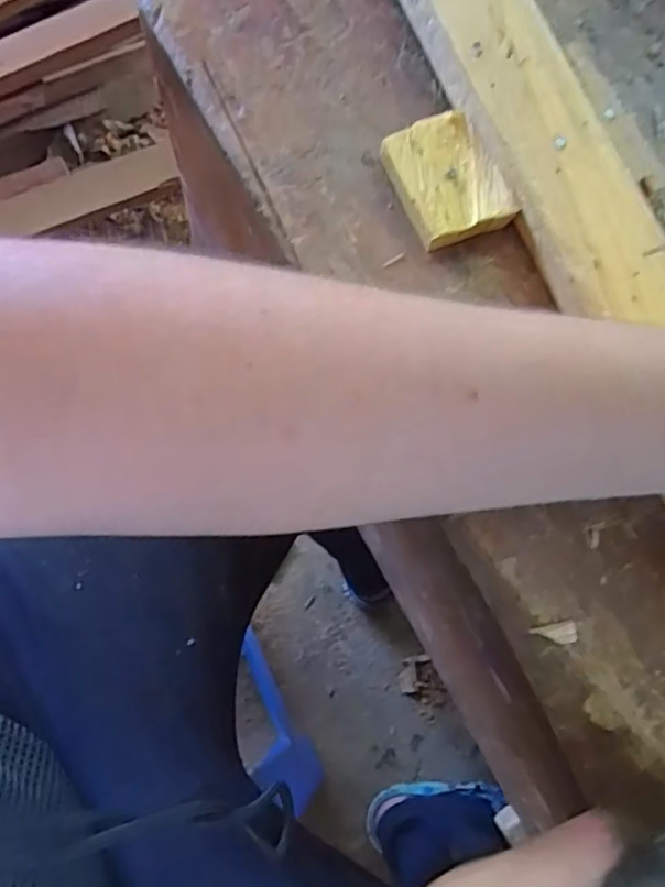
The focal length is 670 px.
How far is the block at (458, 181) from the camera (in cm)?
26.7
